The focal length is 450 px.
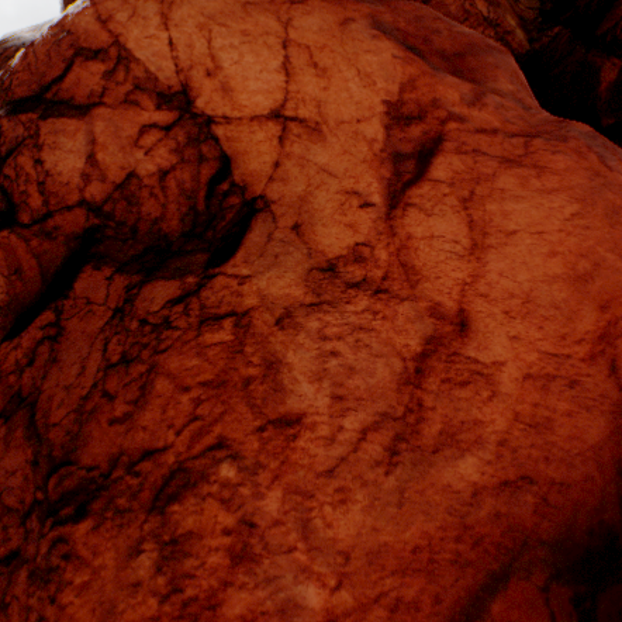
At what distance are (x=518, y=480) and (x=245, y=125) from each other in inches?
272

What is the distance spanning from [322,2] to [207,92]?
307 cm

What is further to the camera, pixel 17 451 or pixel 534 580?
pixel 17 451

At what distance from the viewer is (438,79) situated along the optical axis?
8.20 meters

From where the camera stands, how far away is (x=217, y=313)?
6.39m

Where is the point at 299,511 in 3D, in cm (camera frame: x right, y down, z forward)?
(-11, 225, 509)

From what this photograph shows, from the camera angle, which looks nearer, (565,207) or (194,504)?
(194,504)

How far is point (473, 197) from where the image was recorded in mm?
7066

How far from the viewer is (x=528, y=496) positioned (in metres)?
5.60

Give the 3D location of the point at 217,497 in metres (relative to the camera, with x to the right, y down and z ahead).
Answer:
(-1.03, 2.10, 5.19)

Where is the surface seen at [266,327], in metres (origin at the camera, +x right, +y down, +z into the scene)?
(-0.56, 0.21, 6.09)

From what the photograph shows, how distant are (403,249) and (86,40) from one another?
6.83 metres

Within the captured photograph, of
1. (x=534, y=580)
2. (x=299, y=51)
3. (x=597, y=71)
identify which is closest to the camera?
(x=534, y=580)

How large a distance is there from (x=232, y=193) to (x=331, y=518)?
17.3 ft

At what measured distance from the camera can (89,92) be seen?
817 centimetres

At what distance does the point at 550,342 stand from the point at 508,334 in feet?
2.33

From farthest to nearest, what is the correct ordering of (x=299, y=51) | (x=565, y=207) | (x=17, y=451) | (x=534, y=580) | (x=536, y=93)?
(x=536, y=93)
(x=299, y=51)
(x=565, y=207)
(x=17, y=451)
(x=534, y=580)

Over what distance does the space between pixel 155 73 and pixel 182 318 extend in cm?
452

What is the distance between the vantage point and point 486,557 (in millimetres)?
5162

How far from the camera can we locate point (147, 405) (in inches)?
232

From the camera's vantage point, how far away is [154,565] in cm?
495

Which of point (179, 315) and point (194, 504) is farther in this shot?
point (179, 315)

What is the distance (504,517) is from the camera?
545 centimetres
